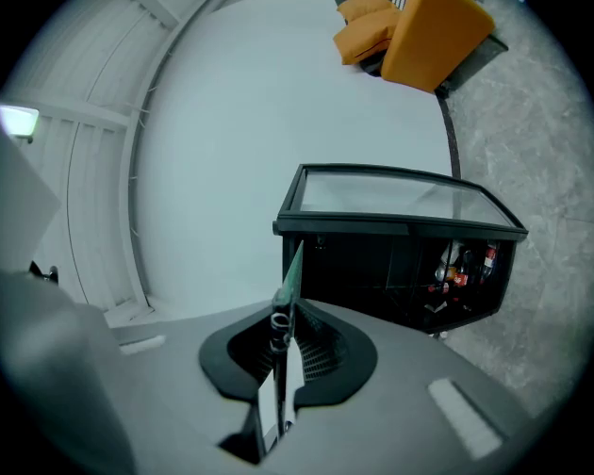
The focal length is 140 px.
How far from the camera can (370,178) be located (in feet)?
1.677

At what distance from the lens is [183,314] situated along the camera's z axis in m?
1.040

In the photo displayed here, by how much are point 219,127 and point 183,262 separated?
39.15 inches

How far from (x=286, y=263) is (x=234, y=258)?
0.576m

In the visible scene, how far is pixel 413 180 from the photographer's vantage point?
48.3cm

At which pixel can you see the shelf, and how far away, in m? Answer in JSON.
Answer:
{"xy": [362, 274], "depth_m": 0.644}

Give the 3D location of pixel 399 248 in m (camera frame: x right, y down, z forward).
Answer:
(0.486, 0.054, 0.596)

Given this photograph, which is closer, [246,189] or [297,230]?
[297,230]

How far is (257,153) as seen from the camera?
695 mm

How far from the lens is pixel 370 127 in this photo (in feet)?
1.916

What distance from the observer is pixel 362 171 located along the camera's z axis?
52.4 cm

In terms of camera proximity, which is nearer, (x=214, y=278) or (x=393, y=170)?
(x=393, y=170)

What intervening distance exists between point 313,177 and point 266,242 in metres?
0.433

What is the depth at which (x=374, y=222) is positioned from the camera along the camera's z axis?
286mm

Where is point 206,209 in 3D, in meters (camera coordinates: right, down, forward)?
(-0.579, -0.175, 0.807)

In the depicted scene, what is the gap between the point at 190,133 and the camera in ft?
2.372

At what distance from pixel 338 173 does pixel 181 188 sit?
40.28 inches

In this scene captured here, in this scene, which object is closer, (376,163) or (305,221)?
(305,221)
